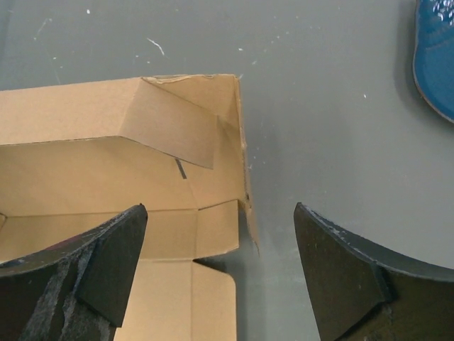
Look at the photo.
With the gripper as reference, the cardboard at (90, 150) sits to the left.
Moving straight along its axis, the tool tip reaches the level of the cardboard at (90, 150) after 10.2 centimetres.
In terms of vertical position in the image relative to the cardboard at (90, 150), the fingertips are further down.
